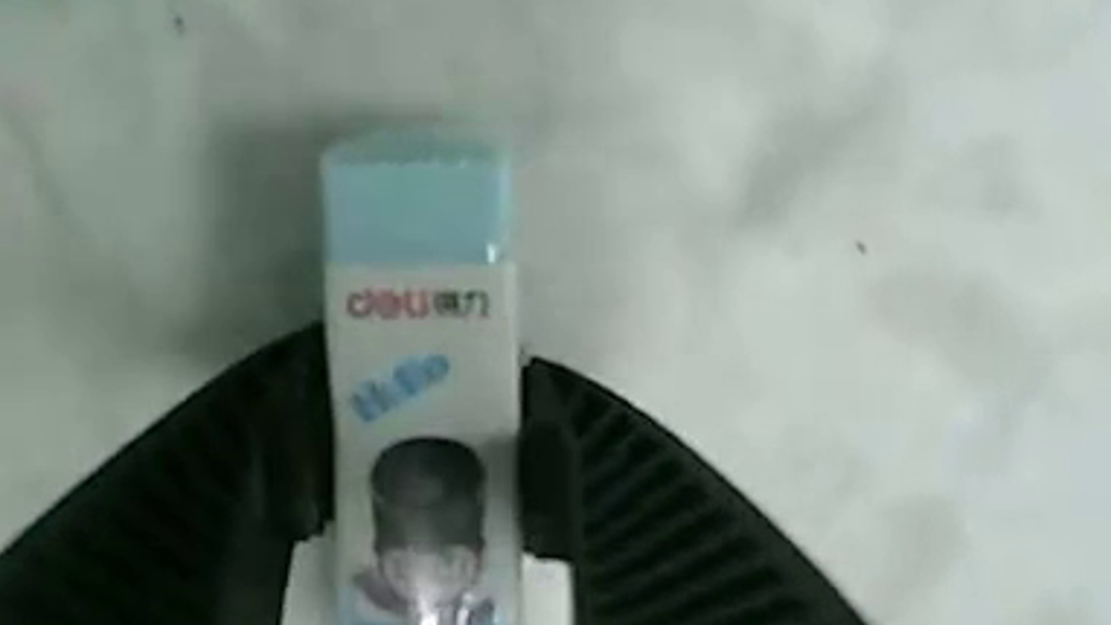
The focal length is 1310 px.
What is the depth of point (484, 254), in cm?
12.2
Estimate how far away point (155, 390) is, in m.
0.16
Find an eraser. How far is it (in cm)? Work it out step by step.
Position in the image: (420, 204)
Endpoints: (337, 481), (517, 476)
Size in the image = sqrt((517 - 337)**2 + (481 - 476)**2) = 180 px
Real size ~ 1.8 cm
Distance from the camera = focal length * real size / size in the image = 1310 * 1.8 / 180 = 13.1 cm
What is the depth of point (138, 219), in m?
0.16
